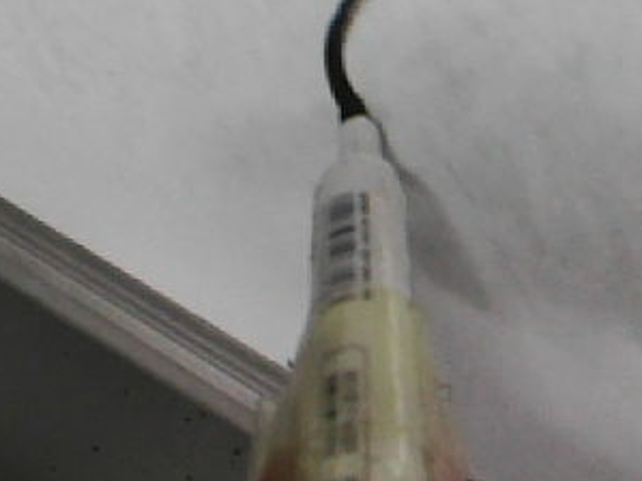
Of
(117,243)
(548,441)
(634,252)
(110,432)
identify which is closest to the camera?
(634,252)

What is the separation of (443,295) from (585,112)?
4.3cm

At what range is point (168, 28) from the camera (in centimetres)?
18.9

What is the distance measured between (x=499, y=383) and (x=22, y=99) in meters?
0.111

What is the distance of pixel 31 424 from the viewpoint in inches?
44.62

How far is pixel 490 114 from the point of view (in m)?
0.163

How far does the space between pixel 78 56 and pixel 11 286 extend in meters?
0.061

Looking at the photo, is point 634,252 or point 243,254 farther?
point 243,254

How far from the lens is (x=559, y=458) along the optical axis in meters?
0.184

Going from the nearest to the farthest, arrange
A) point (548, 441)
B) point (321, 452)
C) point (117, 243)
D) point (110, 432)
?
point (321, 452)
point (548, 441)
point (117, 243)
point (110, 432)

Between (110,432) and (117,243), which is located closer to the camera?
(117,243)

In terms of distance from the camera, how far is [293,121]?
0.183 meters

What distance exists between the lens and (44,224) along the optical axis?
0.231m

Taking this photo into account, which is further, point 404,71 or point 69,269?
point 69,269

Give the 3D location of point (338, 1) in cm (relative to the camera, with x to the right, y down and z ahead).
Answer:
(0.3, -3.7, 16.8)

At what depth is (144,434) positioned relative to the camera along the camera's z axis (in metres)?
1.106

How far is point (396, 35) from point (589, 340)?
5.8 cm

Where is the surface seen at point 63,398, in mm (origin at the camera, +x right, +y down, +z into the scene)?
(-278, 171, 1137)

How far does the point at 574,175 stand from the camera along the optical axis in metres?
0.160

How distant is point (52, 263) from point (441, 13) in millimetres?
112

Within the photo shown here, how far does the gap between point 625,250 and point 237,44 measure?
74mm

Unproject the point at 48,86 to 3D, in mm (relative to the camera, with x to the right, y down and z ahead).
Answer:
(-53, -30, 211)

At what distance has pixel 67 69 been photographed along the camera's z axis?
0.678 ft
